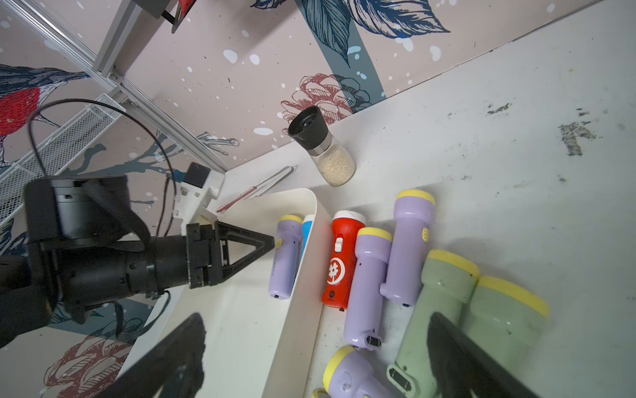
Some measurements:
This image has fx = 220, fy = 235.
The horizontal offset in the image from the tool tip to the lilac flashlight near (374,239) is seven centimetres to the right.
